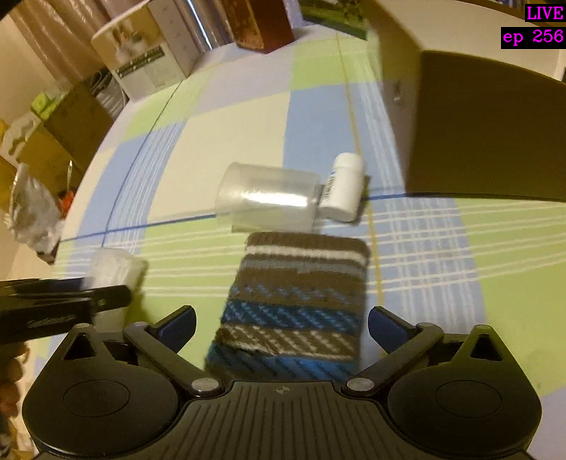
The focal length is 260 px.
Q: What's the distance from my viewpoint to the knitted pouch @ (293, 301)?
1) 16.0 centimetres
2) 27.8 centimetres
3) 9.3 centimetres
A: 1
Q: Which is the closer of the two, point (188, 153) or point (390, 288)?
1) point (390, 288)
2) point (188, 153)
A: 1
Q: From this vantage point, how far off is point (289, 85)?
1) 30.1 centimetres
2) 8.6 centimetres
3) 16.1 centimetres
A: 1
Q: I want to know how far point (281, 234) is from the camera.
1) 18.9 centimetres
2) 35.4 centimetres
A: 1
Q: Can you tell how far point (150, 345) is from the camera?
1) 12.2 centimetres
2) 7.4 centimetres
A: 2
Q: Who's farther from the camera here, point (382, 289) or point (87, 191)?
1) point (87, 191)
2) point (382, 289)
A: 1
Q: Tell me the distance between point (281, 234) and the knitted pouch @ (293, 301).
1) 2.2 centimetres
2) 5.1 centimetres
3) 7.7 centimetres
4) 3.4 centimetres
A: 2
